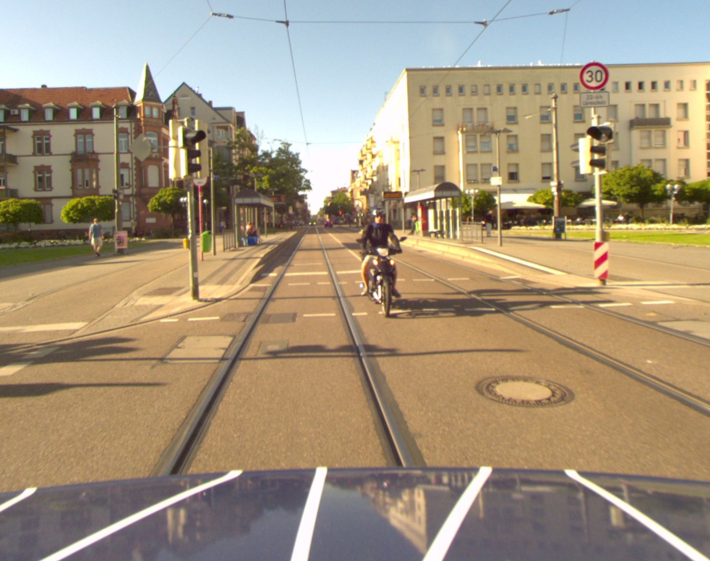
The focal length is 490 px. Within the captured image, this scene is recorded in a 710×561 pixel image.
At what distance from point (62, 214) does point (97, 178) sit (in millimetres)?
5882

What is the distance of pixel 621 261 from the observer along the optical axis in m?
15.6

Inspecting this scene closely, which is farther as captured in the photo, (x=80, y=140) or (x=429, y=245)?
(x=80, y=140)

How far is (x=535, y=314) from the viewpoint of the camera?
837 centimetres

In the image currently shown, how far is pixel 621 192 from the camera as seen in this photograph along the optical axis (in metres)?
50.5

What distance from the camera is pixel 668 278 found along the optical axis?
12.3 meters

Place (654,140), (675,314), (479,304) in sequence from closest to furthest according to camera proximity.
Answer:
(675,314) < (479,304) < (654,140)

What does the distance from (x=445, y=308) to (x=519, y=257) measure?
888 cm

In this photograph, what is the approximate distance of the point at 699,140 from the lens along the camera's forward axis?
2266 inches

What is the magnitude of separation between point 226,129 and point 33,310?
66.2 m

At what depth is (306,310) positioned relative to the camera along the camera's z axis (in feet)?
29.6

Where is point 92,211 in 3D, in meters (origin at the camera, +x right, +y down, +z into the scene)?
(-26.02, -6.81, 45.57)

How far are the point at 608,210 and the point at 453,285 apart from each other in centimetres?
5367

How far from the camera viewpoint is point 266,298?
34.9 ft

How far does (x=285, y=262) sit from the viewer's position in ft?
61.9

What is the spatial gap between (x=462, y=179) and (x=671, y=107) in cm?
2564

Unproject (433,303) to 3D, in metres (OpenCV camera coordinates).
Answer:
(1.44, 0.41, 9.43)

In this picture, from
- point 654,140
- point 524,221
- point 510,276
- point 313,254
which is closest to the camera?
point 510,276

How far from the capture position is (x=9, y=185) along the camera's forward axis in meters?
50.8

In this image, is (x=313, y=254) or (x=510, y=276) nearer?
(x=510, y=276)

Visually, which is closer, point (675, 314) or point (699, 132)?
point (675, 314)

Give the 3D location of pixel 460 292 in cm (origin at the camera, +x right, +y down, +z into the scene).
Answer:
(228, 22, 1101)

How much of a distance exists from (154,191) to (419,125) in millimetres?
31392
